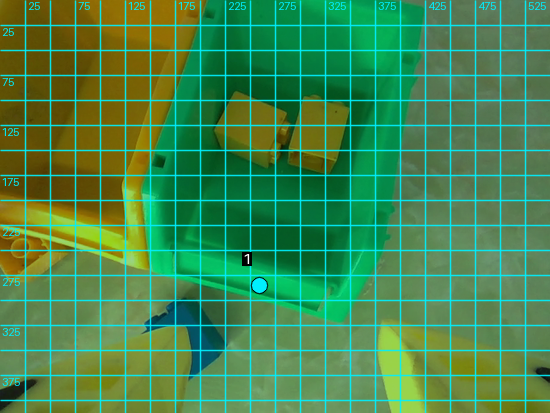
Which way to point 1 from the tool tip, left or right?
left
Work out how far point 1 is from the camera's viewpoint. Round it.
20 centimeters
